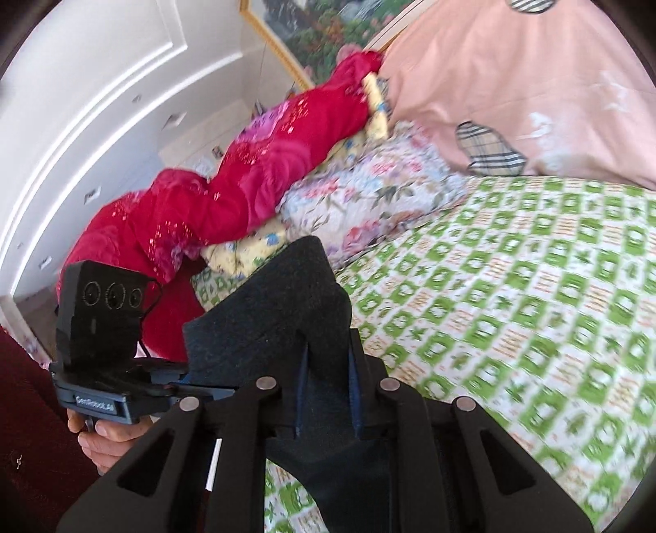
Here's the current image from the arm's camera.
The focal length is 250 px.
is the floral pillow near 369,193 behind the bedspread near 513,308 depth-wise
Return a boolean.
true
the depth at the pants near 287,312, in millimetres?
about 117 mm
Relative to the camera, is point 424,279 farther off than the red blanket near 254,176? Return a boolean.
false
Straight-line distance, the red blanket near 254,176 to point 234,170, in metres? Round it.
about 0.11 m
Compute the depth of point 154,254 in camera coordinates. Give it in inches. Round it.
about 19 in
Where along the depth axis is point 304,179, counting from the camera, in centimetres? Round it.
about 57 cm
